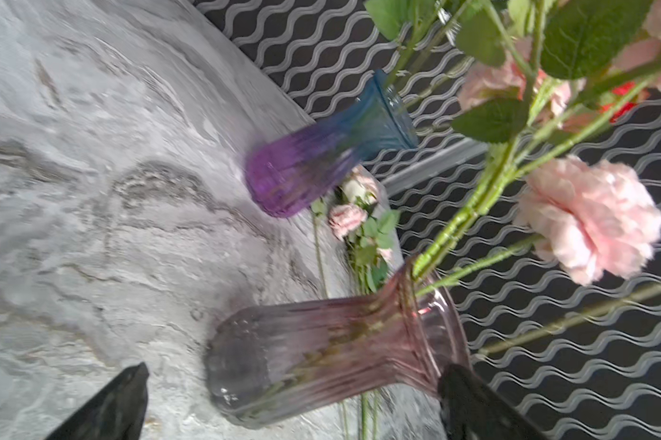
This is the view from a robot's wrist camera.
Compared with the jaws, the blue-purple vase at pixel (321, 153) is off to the right.
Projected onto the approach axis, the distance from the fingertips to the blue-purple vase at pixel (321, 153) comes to thirteen inches.
